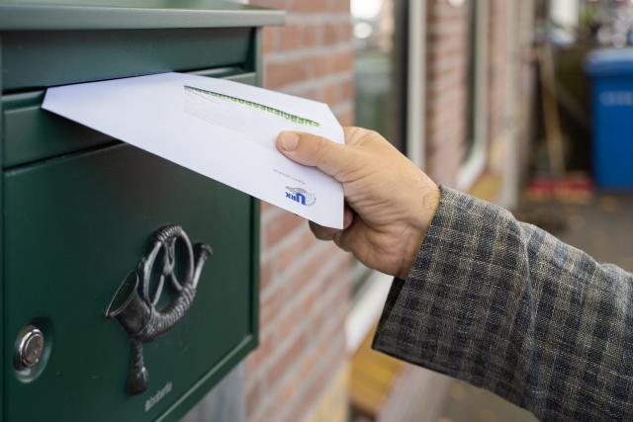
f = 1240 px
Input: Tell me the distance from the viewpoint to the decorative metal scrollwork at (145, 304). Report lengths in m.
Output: 0.718
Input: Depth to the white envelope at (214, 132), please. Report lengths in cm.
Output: 69.6
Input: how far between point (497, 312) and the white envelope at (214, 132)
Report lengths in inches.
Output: 10.6
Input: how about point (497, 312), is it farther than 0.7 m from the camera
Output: yes
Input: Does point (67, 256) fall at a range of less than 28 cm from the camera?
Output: no
